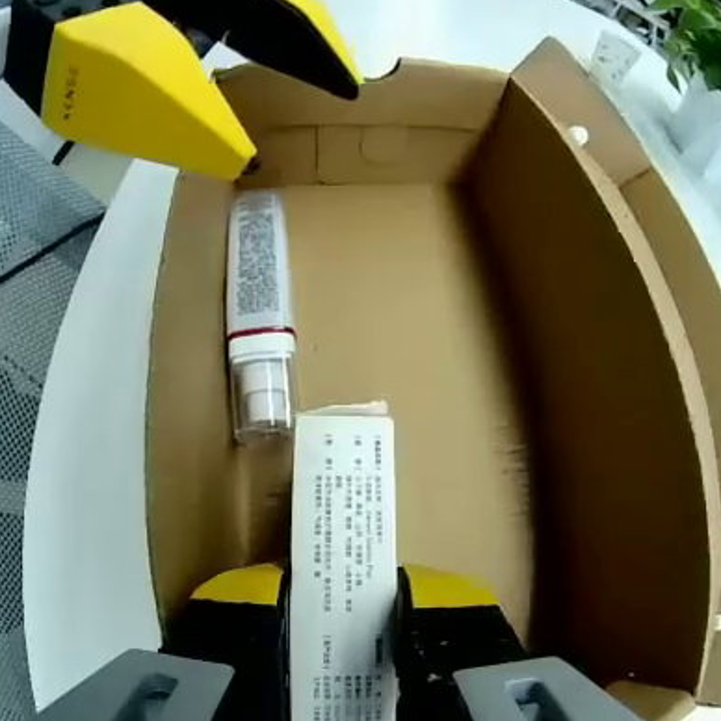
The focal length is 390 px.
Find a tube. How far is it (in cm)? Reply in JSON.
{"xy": [261, 337], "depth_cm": 15.4}
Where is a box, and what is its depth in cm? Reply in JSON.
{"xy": [504, 281], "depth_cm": 19.8}
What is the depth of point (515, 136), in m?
0.161
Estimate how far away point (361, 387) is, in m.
0.178
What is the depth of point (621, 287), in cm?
11.6
